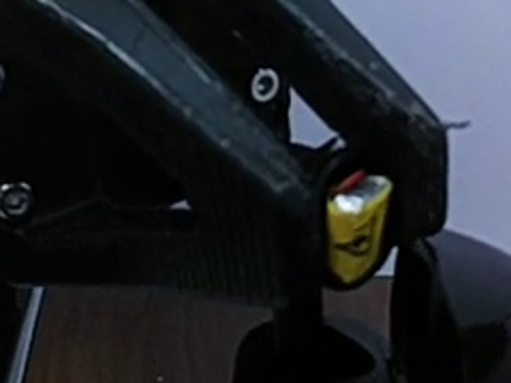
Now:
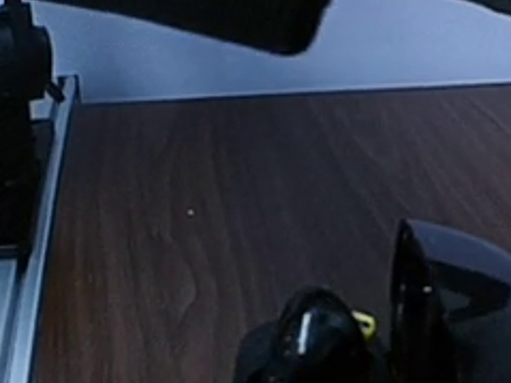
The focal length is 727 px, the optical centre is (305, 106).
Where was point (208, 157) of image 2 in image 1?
[180, 326]
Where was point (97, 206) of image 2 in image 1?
[70, 361]
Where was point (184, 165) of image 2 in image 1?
[157, 332]
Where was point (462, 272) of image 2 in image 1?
on the gripper
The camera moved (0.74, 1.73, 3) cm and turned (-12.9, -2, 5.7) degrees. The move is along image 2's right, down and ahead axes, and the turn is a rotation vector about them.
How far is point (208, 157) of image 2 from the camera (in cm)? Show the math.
Same point in image 1: (180, 326)
Lens distortion: too large to triangulate
Depth: about 59.6 cm
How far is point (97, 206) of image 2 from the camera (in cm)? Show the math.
Same point in image 1: (70, 361)
Lens distortion: too large to triangulate
Depth: about 51.9 cm
